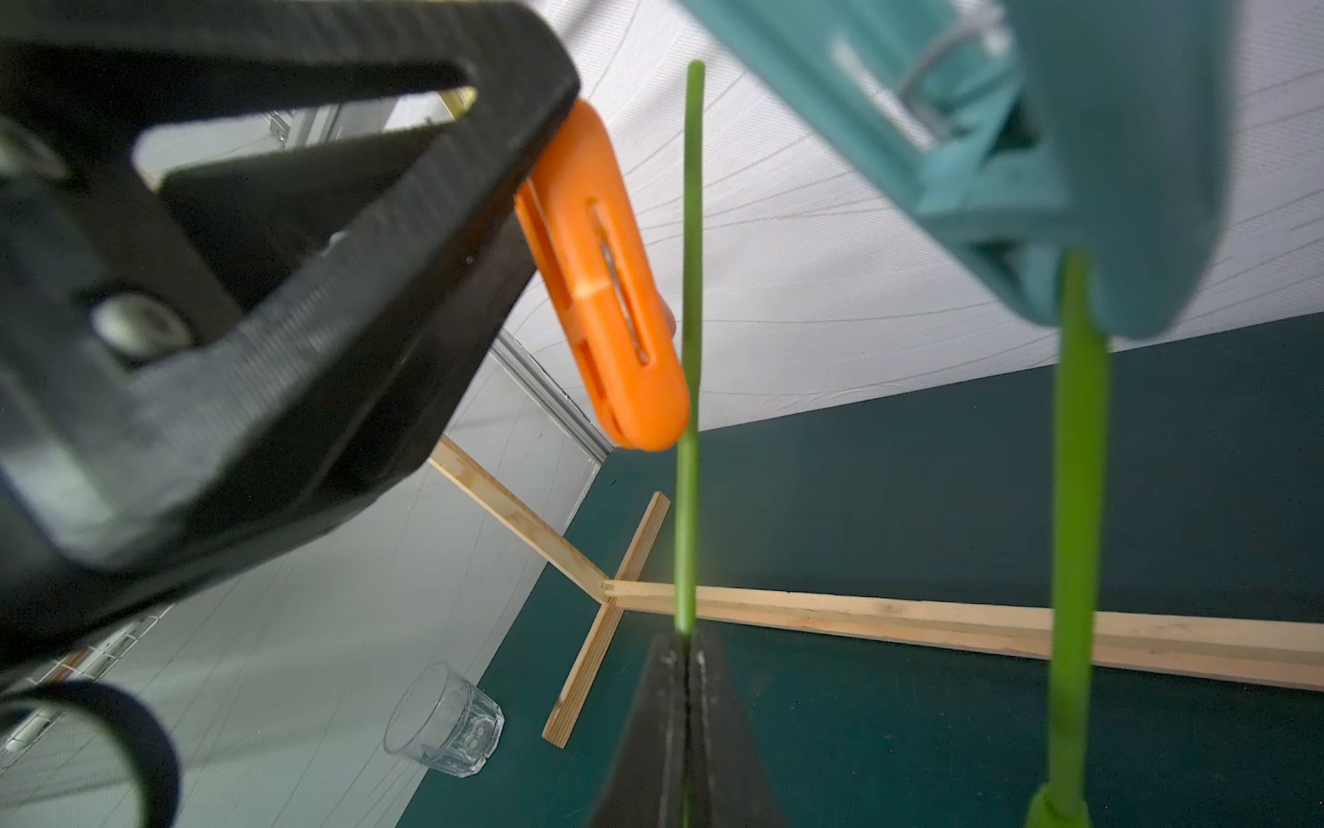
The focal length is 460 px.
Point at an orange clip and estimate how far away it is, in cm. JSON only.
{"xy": [572, 202], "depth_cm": 7.9}
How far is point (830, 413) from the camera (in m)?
0.566
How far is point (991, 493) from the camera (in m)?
0.380
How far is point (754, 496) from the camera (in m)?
0.544
